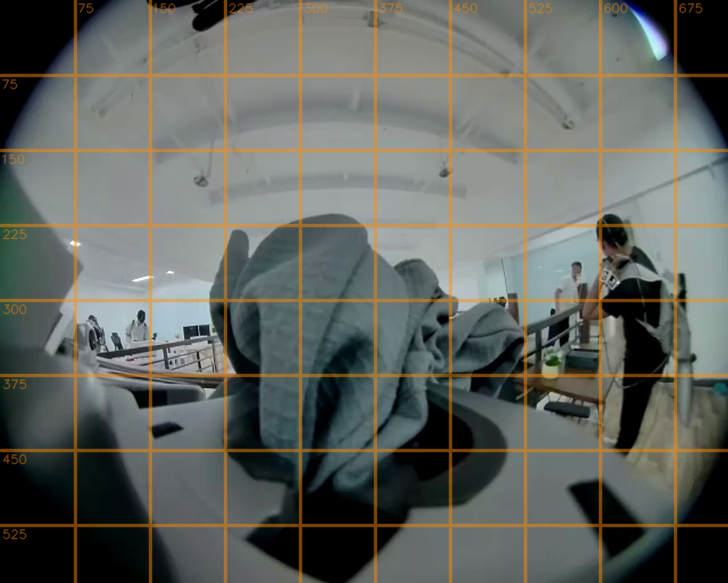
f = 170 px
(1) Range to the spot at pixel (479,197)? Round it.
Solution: About 323 cm
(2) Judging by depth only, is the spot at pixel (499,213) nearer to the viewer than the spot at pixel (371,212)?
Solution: Yes
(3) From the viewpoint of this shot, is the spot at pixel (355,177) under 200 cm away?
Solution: No
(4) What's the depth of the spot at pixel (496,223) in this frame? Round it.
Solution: About 294 cm
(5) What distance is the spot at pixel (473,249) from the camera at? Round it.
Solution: About 367 cm
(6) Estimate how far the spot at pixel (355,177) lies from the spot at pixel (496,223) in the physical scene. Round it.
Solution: About 302 cm
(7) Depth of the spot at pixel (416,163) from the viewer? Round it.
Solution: About 257 cm
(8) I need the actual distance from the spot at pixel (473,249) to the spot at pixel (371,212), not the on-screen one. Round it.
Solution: About 266 cm
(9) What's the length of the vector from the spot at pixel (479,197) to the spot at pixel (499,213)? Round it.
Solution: About 72 cm
